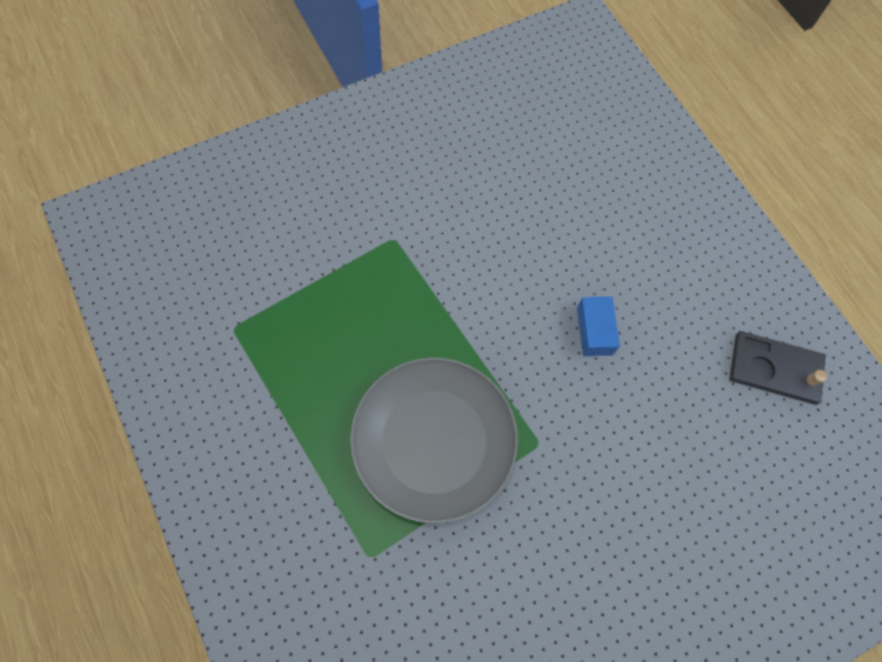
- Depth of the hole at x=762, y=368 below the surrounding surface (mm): 7mm
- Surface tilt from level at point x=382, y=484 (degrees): 31°
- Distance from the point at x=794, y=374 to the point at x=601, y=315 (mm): 265mm
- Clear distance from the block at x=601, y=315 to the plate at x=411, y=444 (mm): 126mm
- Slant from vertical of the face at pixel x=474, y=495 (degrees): 59°
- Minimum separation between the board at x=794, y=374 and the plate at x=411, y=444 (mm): 296mm
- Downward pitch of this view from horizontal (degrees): 69°
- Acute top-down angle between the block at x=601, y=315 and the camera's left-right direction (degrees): 87°
